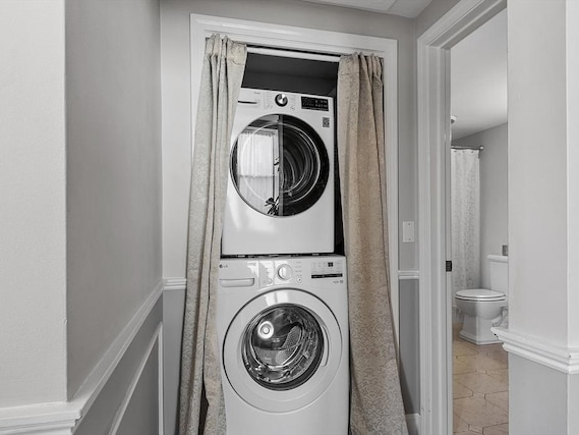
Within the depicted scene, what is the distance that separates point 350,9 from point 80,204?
1989 mm

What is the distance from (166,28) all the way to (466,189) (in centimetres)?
390

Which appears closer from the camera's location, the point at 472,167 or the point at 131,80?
the point at 131,80

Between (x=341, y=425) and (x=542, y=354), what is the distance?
1451 millimetres

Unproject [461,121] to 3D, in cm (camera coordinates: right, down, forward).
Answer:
(205, -114, 470)

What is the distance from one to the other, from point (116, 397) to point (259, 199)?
1288 millimetres

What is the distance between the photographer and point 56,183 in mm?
586

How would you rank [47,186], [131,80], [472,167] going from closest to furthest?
[47,186] → [131,80] → [472,167]

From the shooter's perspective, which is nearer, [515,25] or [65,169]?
[65,169]

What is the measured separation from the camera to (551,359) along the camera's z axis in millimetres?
818

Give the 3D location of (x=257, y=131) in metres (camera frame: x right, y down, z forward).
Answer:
(-0.16, -0.44, 2.08)

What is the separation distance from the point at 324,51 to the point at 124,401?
187cm

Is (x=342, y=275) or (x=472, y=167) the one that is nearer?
(x=342, y=275)

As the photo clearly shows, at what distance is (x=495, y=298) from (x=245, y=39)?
349cm

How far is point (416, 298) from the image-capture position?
222 centimetres

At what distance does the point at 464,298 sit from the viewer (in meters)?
4.09

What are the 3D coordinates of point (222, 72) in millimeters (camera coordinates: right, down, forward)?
(-325, -702, 1951)

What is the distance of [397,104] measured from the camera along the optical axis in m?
2.23

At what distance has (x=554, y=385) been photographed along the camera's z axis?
817 mm

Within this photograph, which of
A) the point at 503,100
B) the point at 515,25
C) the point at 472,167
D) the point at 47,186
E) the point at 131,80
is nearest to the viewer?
the point at 47,186

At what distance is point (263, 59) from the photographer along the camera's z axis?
2401 mm

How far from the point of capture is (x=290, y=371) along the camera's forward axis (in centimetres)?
206

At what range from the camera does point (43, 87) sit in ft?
1.91
